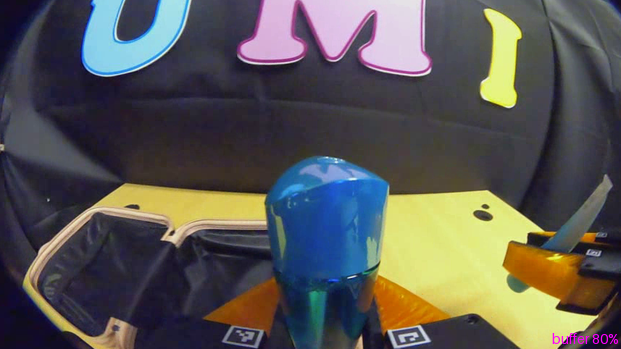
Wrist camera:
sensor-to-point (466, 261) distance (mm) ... 332
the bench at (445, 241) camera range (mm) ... 394
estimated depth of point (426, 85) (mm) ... 391
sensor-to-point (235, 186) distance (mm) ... 522
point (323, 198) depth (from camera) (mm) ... 71
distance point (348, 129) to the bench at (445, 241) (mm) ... 327
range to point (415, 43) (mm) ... 343
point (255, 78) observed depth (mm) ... 372
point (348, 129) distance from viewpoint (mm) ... 443
